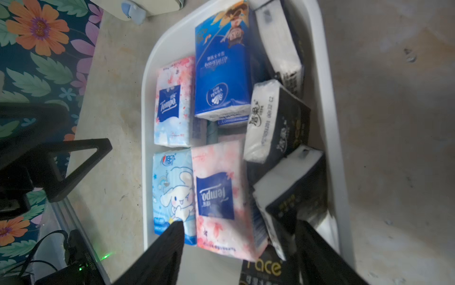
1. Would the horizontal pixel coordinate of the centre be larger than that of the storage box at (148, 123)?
Yes.
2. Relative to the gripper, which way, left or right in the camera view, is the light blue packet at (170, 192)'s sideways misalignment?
Left.
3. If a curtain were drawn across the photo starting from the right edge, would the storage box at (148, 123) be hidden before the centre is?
No.
